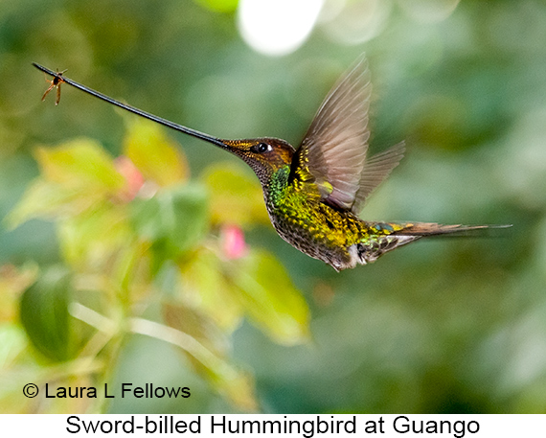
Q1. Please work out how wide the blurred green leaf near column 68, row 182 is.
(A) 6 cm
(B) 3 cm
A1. B

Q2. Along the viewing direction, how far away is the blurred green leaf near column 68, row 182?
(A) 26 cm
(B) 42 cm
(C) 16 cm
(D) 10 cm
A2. B

